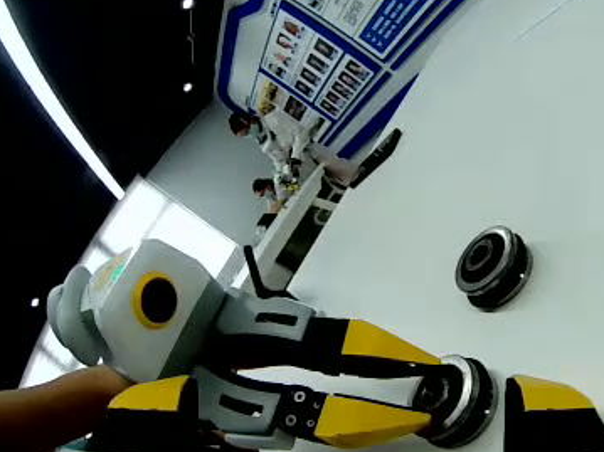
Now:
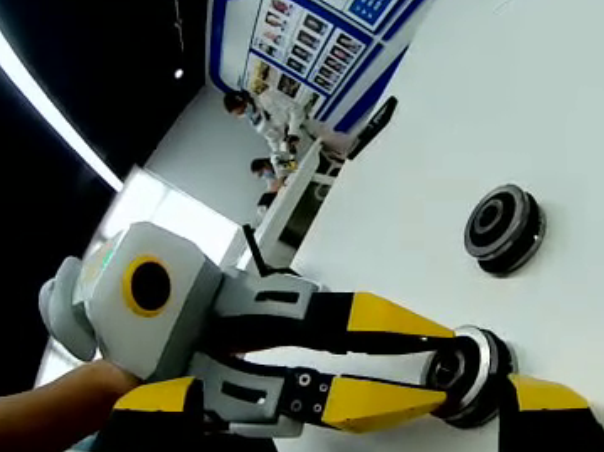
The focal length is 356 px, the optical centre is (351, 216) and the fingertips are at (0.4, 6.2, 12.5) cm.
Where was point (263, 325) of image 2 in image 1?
[261, 344]
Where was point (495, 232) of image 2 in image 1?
[484, 270]
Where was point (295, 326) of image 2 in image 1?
[292, 347]
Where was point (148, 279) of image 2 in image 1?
[157, 294]
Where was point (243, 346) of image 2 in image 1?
[242, 363]
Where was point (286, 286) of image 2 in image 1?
[285, 309]
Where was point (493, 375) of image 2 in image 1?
[475, 399]
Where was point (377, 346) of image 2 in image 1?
[368, 370]
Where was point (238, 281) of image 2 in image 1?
[239, 301]
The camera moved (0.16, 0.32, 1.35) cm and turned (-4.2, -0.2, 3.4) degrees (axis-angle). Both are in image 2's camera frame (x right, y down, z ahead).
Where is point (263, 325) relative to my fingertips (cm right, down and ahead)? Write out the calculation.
Match in image 1: (261, 344)
Lens distortion: small
Corrected for the turn = (261, 344) rotated by (4.2, 0.2, -3.4) degrees = (271, 320)
Shift in x = 271 - 263 = 8 px, too small to triangulate
Depth by eye ≈ 17.0 cm
Right of the camera ≈ -4.5 cm
Down from the camera ≈ 5.5 cm
From the fingertips = (right, down, depth) - fingertips = (-4.5, 5.5, 17.0) - (0.4, 6.2, 12.5) = (-4.9, -0.7, 4.5) cm
Between the fingers? no
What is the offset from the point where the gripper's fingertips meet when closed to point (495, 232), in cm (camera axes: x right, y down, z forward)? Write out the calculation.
Match in image 1: (484, 270)
Lens distortion: small
Corrected for the turn = (484, 270) rotated by (4.2, 0.2, -3.4) degrees = (487, 236)
Shift in x = 487 - 495 = -8 px, too small to triangulate
Depth by eye ≈ 15.7 cm
Right of the camera ≈ 6.7 cm
Down from the camera ≈ 0.8 cm
From the fingertips = (right, down, depth) - fingertips = (6.7, 0.8, 15.7) - (0.4, 6.2, 12.5) = (6.3, -5.4, 3.2) cm
Between the fingers? no
